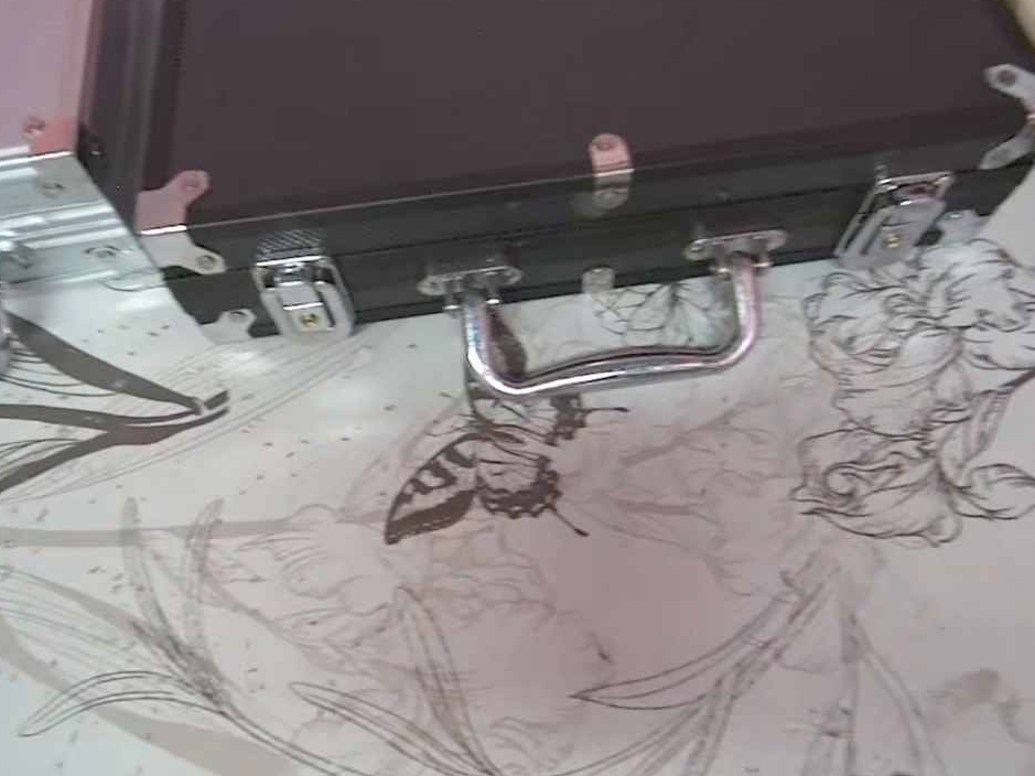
Would you mind estimating how wide the latch at column 304, row 298 is?
1. 11.5 cm 2. 2.8 cm 3. 5.7 cm
Answer:
2
